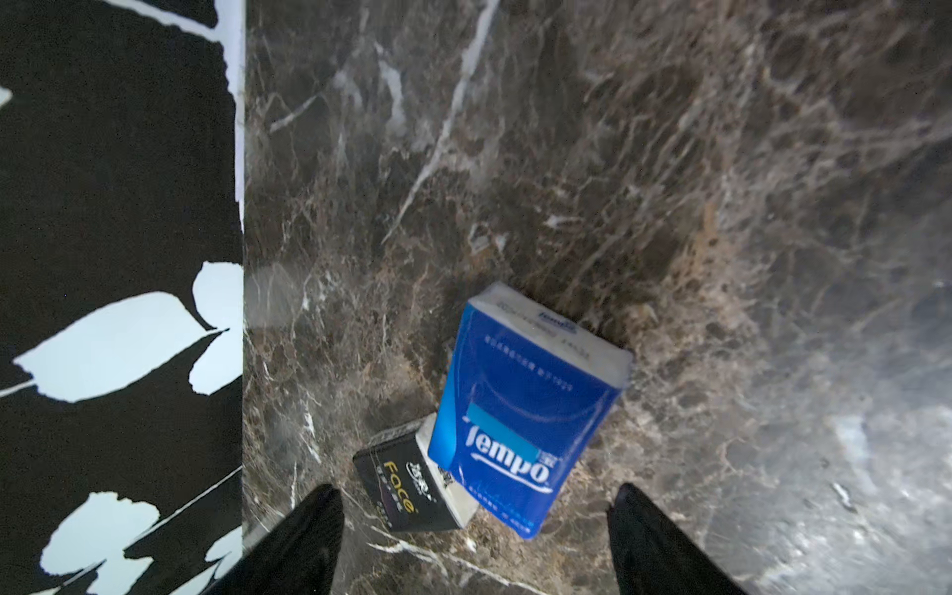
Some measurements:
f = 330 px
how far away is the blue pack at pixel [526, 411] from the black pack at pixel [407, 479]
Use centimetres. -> Straight line: 9.2 centimetres.
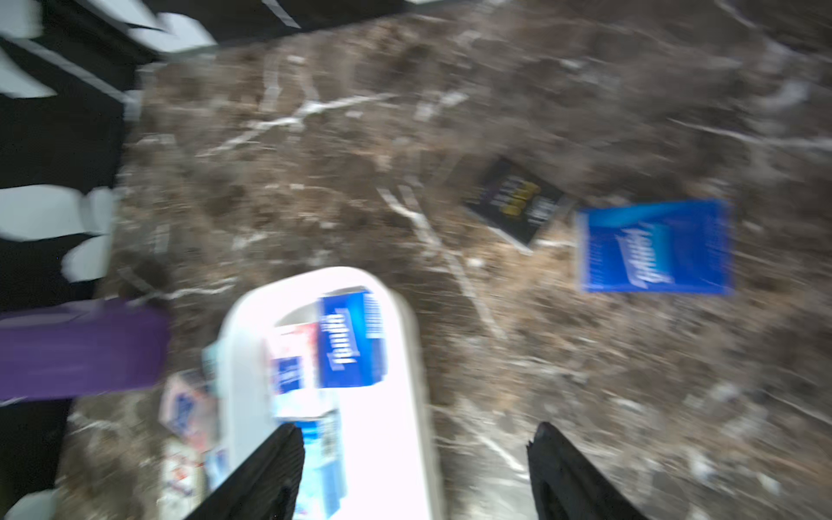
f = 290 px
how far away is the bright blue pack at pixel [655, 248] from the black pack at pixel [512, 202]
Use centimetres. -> Straight line: 9.0 centimetres.
